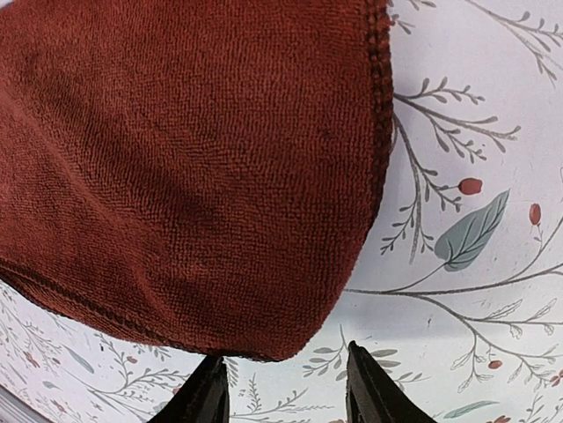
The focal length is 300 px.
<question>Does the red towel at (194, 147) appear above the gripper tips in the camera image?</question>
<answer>Yes.</answer>
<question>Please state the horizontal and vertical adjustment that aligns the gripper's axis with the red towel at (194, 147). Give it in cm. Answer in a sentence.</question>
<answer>Move 2.6 centimetres to the left and 6.9 centimetres up.</answer>
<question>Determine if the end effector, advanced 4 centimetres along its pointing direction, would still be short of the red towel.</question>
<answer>no</answer>
